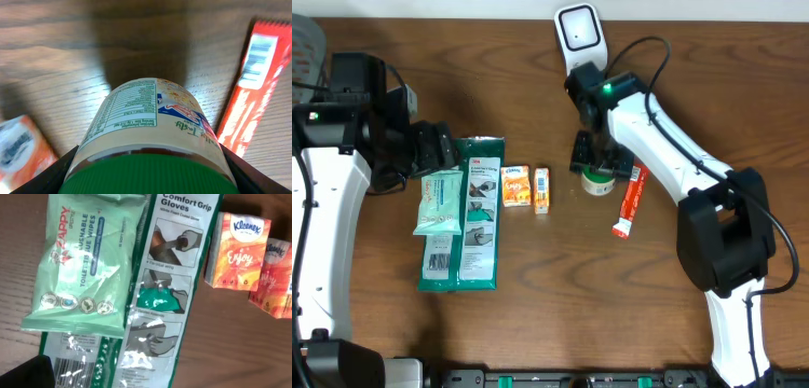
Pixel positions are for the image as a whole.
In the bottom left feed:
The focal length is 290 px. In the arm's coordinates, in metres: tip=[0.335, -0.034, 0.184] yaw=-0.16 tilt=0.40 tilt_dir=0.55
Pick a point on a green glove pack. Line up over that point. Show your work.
Green glove pack: at (155, 243)
Going straight down, the gripper lands at: (117, 273)
Offset right in the picture ≈ 0.037 m
Offset up in the picture ≈ 0.023 m
Picture right, in the arm's axes = (cos(yaw), sin(yaw)) = (cos(-0.16), sin(-0.16)) = (0.987, -0.159)
Picture up, in the arm's axes = (-sin(yaw), cos(yaw)) = (0.159, 0.987)
Move = offset right · picture right + offset up · picture up = 0.037 · (0.987, -0.159) + 0.023 · (0.159, 0.987) = (0.040, 0.017) m
Target = tip + move = (0.335, -0.034) + (0.040, 0.017) = (0.375, -0.017) m
Length of the move = √(0.040² + 0.017²) = 0.043 m
Lined up before the move (within 0.02 m)? 0.043 ≥ 0.02, so no
